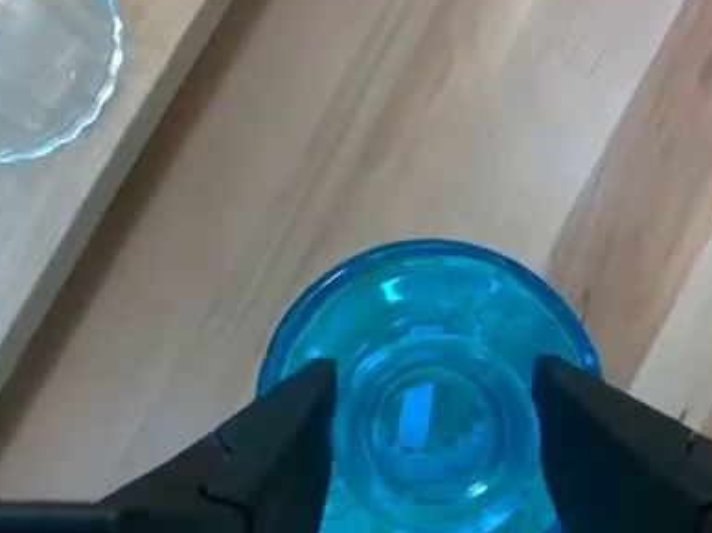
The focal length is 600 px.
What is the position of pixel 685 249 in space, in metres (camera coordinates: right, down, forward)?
(0.108, -0.006, 0.189)

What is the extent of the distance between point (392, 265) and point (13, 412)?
15.4cm

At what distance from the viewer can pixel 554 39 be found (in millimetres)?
198

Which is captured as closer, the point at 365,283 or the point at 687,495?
the point at 687,495

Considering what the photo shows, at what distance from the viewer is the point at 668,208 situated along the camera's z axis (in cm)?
19.0

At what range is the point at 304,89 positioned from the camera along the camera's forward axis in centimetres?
20.3

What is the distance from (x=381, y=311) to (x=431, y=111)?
0.11 metres

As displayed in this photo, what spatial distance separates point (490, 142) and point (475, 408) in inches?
4.45

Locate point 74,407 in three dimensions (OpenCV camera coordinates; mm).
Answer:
(-92, 46, 199)

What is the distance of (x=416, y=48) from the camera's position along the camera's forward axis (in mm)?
201

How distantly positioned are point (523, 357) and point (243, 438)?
5.9cm

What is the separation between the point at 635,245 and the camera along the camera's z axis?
0.623ft

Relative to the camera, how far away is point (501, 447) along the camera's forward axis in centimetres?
10.8

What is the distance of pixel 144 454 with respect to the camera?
195 mm

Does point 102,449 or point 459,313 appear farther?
point 102,449

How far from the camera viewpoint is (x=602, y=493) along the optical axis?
7.7cm

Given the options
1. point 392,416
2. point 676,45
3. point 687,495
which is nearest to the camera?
point 687,495
